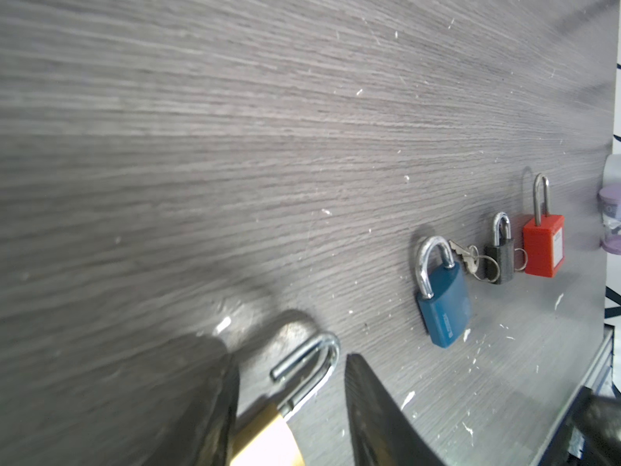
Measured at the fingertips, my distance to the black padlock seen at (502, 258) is 19 centimeters.
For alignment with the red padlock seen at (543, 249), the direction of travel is right.
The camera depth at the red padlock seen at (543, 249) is 24 centimeters.
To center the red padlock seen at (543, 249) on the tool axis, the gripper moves 23 centimeters to the right and 4 centimeters down.
